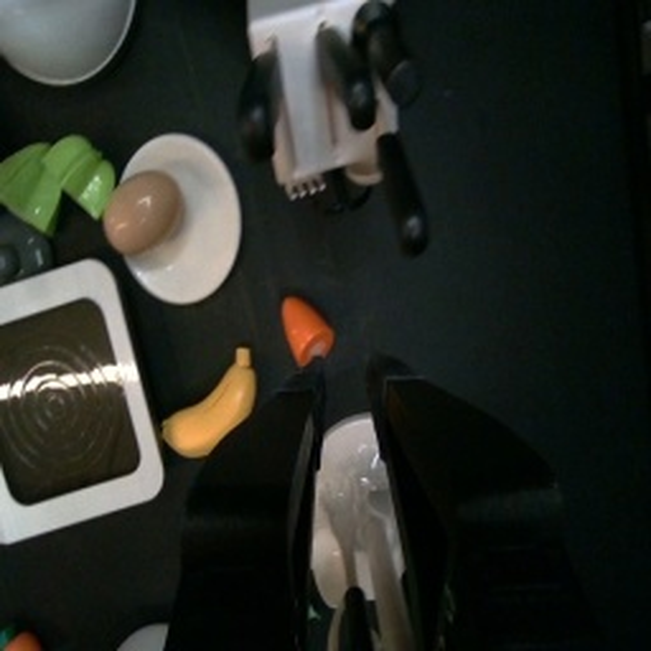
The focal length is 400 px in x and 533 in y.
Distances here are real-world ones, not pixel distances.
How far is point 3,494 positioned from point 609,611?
560mm

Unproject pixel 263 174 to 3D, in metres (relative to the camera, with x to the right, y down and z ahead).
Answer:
(-0.052, -0.091, 0.324)

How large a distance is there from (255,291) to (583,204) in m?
0.29

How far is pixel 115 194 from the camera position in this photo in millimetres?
284

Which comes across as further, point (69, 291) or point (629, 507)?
point (629, 507)

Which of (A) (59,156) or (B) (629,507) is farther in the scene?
(B) (629,507)

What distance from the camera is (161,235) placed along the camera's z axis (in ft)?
0.98

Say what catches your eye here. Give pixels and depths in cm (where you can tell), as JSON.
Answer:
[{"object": "yellow banana", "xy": [212, 408], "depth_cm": 32.4}, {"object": "black worktop", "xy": [535, 230], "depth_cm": 34.5}, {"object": "white utensil rack", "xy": [303, 113]}]

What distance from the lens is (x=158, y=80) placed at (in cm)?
31.2

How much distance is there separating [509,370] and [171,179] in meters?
0.31

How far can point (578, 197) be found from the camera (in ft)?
1.13

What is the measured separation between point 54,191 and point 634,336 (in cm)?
49.9

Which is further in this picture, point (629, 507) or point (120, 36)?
point (629, 507)

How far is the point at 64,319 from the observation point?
312mm

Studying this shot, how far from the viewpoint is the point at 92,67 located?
30.2 cm

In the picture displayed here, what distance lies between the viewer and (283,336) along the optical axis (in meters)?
0.34

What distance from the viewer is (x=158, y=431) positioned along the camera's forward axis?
0.34 m

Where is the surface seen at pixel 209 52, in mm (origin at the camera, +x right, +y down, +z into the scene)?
(-93, -160, 311)
